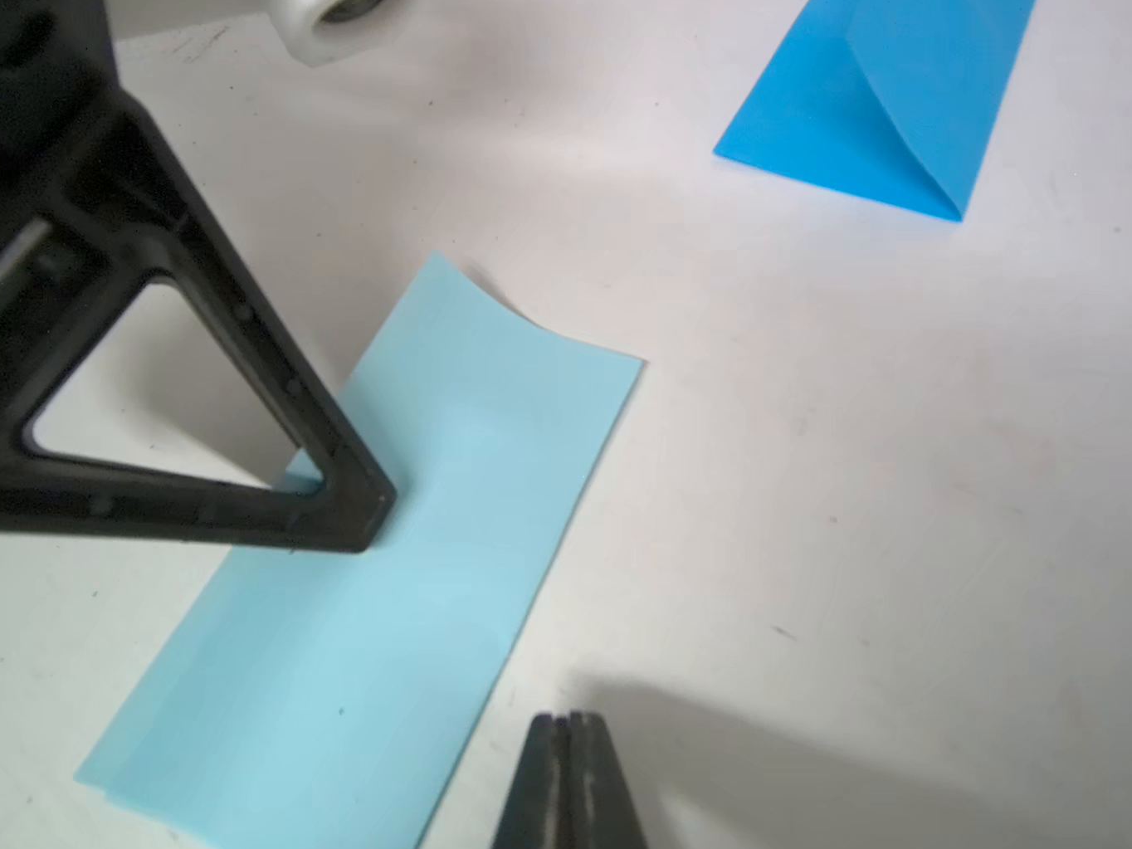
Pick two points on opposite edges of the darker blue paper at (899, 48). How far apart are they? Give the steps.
True size ≈ 6.5 cm
Endpoints: (799, 15), (1006, 83)
Size in pixels = √((1006 - 799)² + (83 - 15)²) = 218 px
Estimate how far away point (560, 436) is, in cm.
13.1
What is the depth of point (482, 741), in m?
0.105
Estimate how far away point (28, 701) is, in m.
0.124
